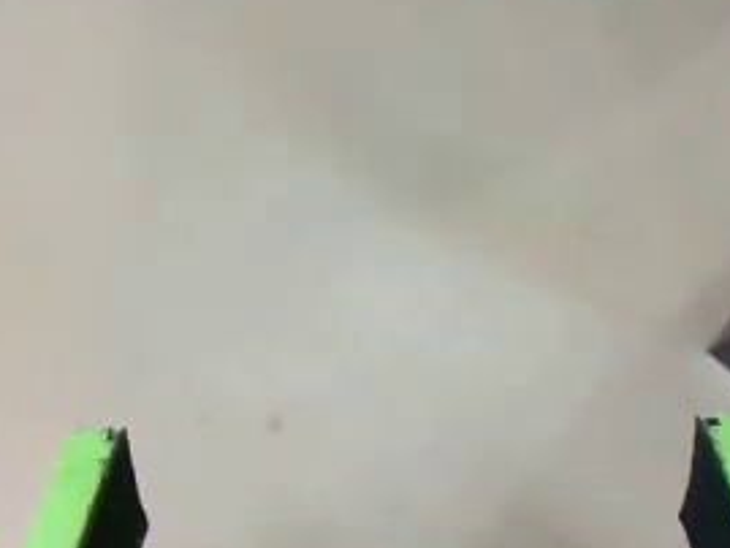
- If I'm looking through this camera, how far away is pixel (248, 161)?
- I'd estimate 0.384 m.
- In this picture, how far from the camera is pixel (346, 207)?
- Close to 0.379 m.
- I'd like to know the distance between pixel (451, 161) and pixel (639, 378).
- roughly 0.110 m
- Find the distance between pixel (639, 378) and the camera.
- The depth is 0.359 m.
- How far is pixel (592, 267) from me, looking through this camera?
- Close to 0.370 m.
